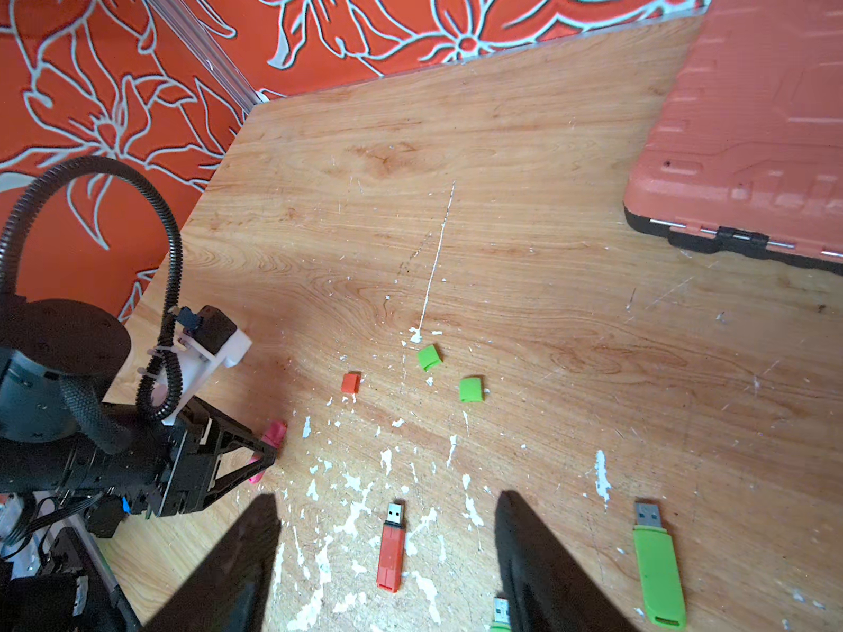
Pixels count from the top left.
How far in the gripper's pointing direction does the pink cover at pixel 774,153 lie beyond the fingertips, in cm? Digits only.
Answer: 17
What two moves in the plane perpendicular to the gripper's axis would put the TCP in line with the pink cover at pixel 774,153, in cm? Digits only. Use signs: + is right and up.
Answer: +23, +7
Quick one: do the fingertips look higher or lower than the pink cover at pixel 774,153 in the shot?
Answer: lower
